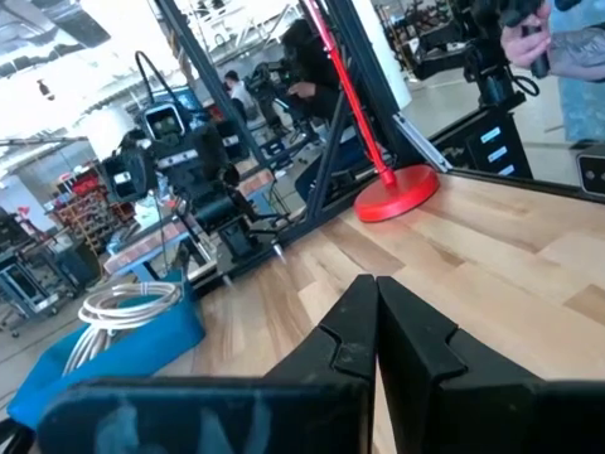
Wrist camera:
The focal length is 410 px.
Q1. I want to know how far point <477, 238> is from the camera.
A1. 17.2 inches

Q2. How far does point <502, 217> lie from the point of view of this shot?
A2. 17.5 inches

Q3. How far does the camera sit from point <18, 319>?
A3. 194.2 inches

